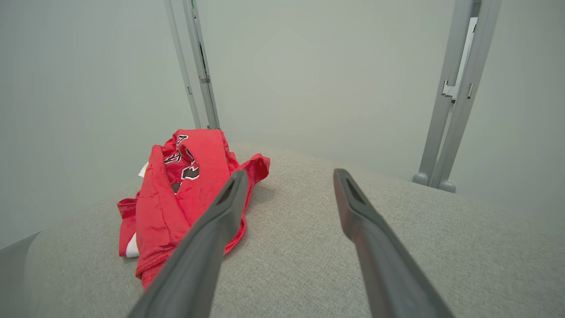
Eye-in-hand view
What's the distance between the surface at <359, 125> and the surface at <310, 271>? Reply in plain English. About 577mm.
Please give distance of the surface at <308, 34> from the surface at <163, 47>. Reply in plain English. Somewhere around 631mm.
Where in the image do you see the garment, and how far from the camera (in mm)? <181, 194>, 318mm
